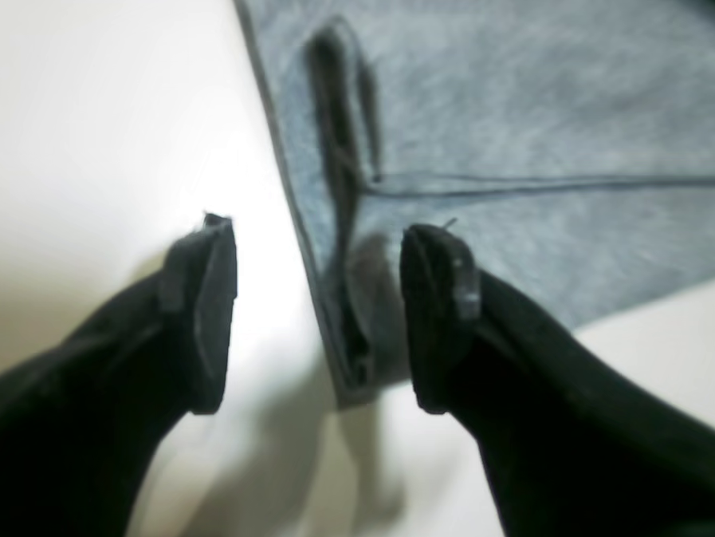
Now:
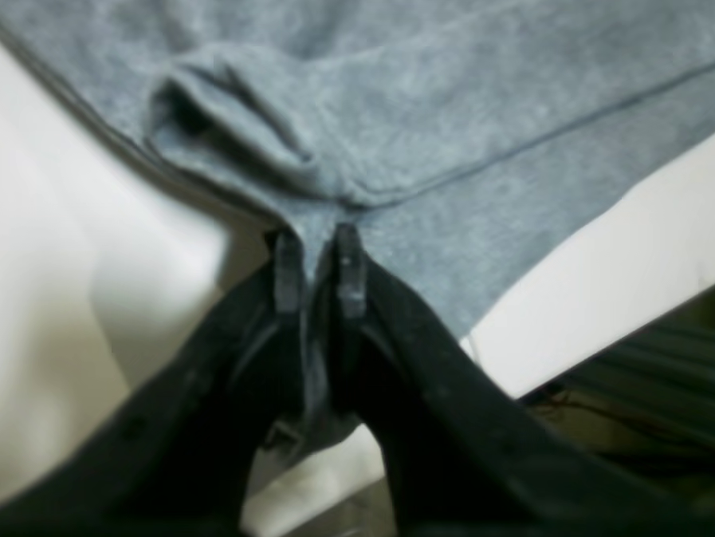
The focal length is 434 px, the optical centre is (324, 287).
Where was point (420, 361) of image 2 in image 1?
on the gripper
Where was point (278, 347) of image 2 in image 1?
on the gripper
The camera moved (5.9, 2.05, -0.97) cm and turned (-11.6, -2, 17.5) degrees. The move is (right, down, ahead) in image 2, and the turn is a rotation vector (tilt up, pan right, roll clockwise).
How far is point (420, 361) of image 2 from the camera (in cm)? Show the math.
In image 1: it moves with the camera, so can't triangulate
Depth by eye ≈ 7.3 cm
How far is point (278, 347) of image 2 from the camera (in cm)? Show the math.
In image 1: it moves with the camera, so can't triangulate
Depth by eye ≈ 8.9 cm
